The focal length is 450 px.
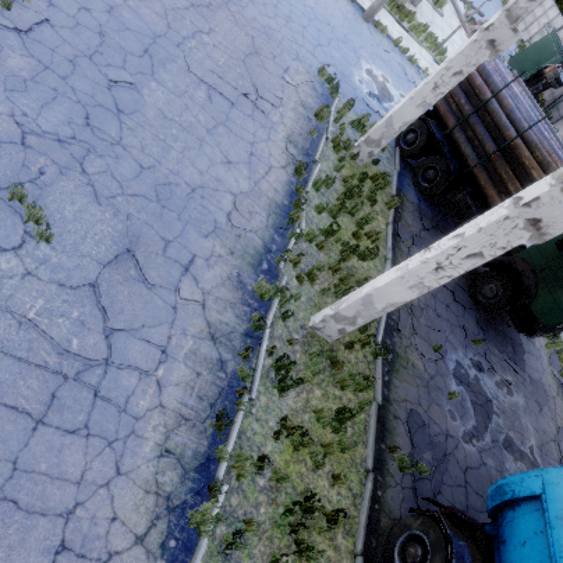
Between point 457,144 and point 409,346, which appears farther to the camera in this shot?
point 457,144

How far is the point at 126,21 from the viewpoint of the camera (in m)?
10.4

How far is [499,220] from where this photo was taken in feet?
22.5

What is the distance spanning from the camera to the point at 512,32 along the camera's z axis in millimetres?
11411

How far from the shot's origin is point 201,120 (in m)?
10.4

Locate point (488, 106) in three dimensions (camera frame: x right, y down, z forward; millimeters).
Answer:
(6021, -5126, 14278)

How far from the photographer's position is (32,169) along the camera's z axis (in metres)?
6.98

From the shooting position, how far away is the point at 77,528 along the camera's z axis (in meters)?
5.05

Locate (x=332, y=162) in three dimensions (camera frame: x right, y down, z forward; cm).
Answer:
(140, -342, 1343)

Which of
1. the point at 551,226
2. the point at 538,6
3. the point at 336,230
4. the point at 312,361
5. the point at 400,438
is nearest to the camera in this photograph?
the point at 551,226

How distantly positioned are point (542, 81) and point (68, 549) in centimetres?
3771

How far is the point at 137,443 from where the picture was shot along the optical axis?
600 centimetres

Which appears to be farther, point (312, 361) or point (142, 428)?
point (312, 361)

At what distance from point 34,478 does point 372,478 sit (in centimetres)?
591

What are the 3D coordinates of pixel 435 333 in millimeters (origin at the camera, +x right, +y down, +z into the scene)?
(4097, 1458, 12542)

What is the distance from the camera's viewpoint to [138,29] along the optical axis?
10.5m

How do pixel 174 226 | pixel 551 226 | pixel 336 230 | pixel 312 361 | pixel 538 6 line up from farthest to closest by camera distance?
pixel 538 6, pixel 336 230, pixel 312 361, pixel 174 226, pixel 551 226

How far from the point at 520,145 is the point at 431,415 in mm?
8256

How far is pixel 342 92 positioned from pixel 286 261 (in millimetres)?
9150

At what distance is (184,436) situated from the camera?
253 inches

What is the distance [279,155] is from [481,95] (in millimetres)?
6919

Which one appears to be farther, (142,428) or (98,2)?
(98,2)

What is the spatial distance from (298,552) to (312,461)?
1529 millimetres
